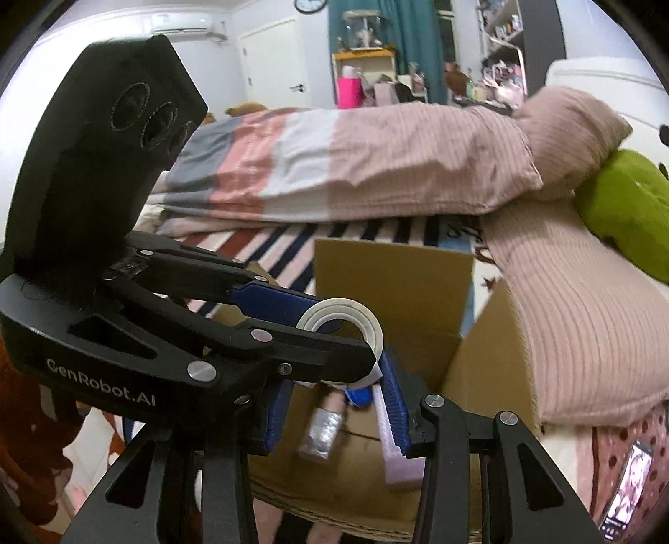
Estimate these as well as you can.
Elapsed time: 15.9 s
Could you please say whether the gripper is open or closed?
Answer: The gripper is partly open, with its fingers around a white ring-shaped roll.
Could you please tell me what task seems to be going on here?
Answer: The gripper seems to be putting a white ring-shaped roll into a cardboard box or taking it out.
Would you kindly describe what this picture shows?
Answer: A black gripper with blue pads holds a white ring-shaped roll above an open cardboard box containing a few items, on a bed with striped bedding and pillows in a bedroom.
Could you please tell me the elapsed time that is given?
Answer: 15.9 s
What's the depth of the box seen at x=393, y=293 in this frame in cm? Number only.
Answer: 20.4
depth from camera for the spot seen at x=395, y=465
[cm] Number only.
Answer: 18.1
